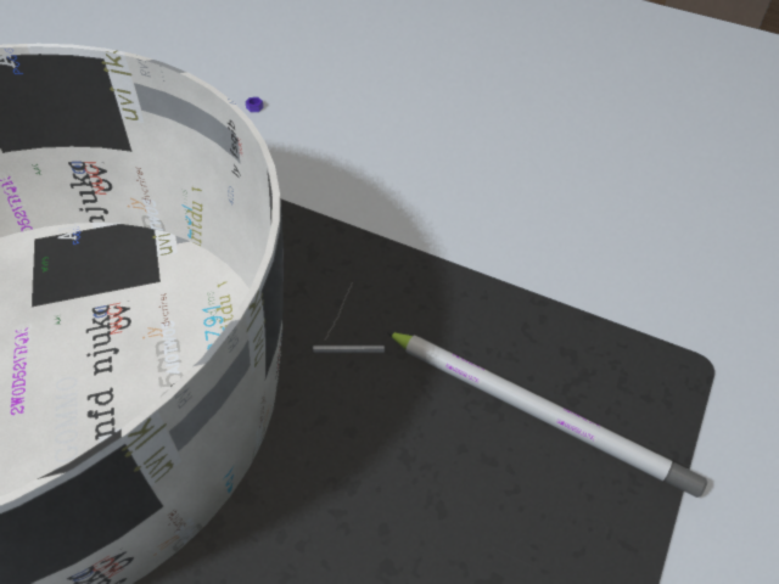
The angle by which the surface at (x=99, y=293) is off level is 0 degrees.
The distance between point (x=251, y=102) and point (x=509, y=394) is 10.2 inches.
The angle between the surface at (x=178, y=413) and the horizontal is 88 degrees.
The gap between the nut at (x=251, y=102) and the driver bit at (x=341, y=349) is 7.5 inches.
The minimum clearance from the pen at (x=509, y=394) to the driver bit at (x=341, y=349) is 0.2 inches.
